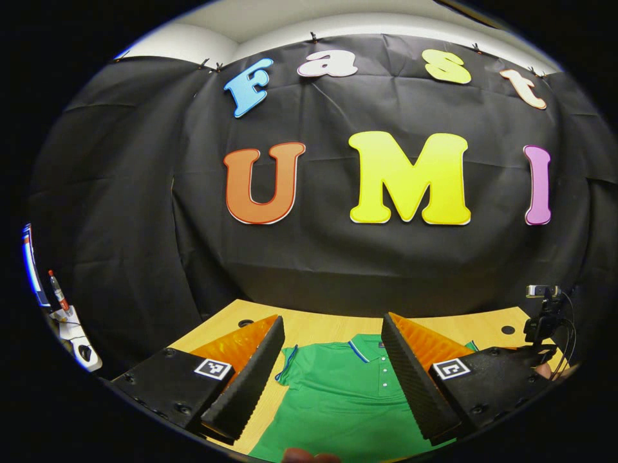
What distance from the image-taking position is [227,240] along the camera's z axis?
692 millimetres

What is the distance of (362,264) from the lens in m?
0.550

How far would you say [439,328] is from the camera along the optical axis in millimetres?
439

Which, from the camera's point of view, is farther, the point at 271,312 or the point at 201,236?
the point at 201,236

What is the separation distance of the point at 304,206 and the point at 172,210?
54.5 cm

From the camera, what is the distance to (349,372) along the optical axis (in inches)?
13.12

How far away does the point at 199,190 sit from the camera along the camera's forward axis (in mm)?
682

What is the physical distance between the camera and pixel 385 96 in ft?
1.562

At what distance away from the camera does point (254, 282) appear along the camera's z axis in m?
0.680

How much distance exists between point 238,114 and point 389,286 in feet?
2.891

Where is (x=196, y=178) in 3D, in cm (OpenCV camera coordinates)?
(-43.3, -22.7, 67.8)

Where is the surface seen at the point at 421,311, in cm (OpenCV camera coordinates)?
(33.8, 28.3, 52.1)

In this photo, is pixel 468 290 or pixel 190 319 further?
pixel 190 319

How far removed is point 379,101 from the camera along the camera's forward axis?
486 mm

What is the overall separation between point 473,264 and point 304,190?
0.560 metres

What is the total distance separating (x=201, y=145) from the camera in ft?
2.202

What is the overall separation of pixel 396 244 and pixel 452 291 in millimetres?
254

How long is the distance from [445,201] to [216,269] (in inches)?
31.99

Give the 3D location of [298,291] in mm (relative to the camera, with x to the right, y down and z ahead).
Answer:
(-38, 216, 631)

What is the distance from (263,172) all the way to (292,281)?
1.339 feet

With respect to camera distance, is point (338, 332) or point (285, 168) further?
point (285, 168)
